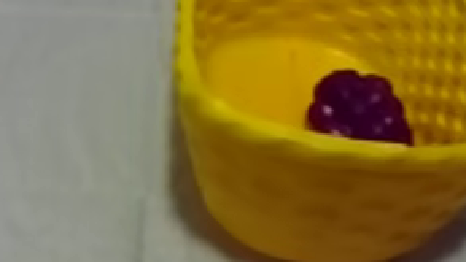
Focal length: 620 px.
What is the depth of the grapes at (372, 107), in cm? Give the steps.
Real span ~ 5.1 cm
Edges: (314, 98), (404, 113)
Span in the image = sqrt((404 - 314)**2 + (113 - 98)**2) = 91 px
Distance from the camera = focal length * real span / span in the image = 620 * 5.1 / 91 = 34.7 cm
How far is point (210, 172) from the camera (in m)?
0.280
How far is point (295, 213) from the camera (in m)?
0.276
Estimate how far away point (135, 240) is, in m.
0.318
